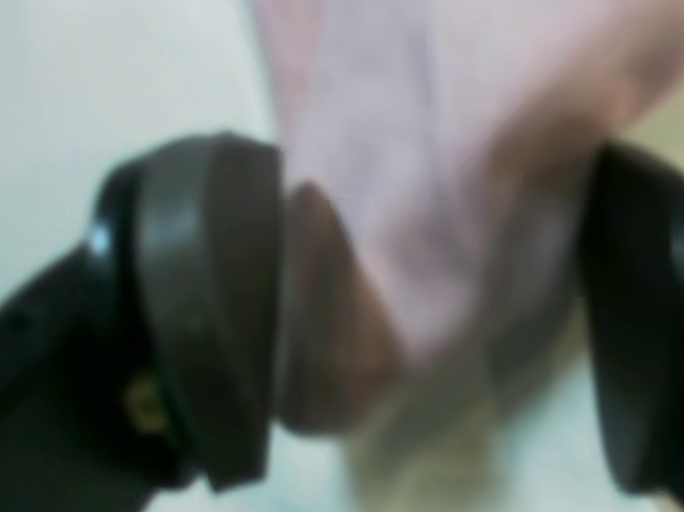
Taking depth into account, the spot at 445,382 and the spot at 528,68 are 5 cm apart.
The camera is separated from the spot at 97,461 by 8 cm.
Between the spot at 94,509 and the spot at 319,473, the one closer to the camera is the spot at 94,509.
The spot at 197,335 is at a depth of 8 cm.
